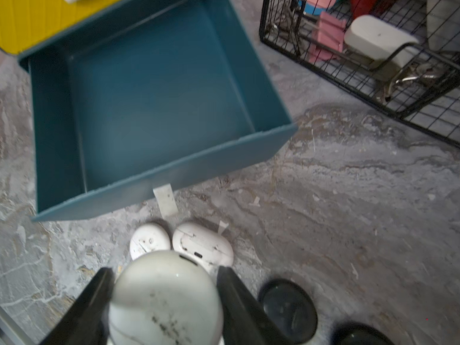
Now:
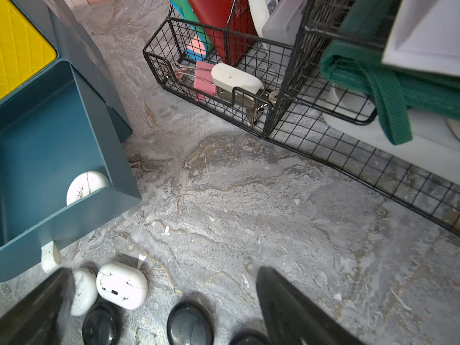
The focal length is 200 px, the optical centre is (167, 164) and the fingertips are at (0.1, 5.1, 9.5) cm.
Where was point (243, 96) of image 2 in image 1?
[389, 61]
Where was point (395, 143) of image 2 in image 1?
out of view
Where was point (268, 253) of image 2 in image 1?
[387, 247]
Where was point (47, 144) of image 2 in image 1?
[137, 77]
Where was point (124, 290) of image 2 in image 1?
[211, 254]
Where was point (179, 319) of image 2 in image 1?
[278, 296]
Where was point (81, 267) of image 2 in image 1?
[149, 222]
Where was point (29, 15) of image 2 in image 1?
out of view
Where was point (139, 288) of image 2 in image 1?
[228, 255]
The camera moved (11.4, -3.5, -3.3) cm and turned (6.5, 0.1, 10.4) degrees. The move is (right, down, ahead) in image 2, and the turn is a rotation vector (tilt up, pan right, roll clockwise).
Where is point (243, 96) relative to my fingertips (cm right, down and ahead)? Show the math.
Match in image 1: (389, 61)
Lens distortion: small
With the camera's turn undone = (389, 61) rotated by (-6.5, -0.1, -10.4) degrees = (356, 53)
Disparity in x = 356 - 243 = 113 px
Pixels from centre = 356 - 167 = 189 px
Depth = (focal length * move right - pixels from centre * move ahead) / disparity = (200 * 11.4 - 189 * (-3.3)) / 113 = (2280 - (-623.7)) / 113 = 2903.7 / 113 = 25.7 cm
Right of the camera ~ 9.9 cm
Down from the camera ~ -8.2 cm
Offset = (right, down, depth) - fingertips = (9.9, -8.2, 25.7) - (0.1, 5.1, 9.5) = (9.8, -13.3, 16.2) cm
Between the fingers? no
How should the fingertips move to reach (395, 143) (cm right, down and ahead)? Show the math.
Match in image 1: out of view, so can't triangulate
Depth ~ 14.5 cm
Right of the camera ~ 16.7 cm
Down from the camera ~ -1.4 cm
Offset = (right, down, depth) - fingertips = (16.7, -1.4, 14.5) - (0.1, 5.1, 9.5) = (16.6, -6.5, 5.0) cm
Between the fingers? no
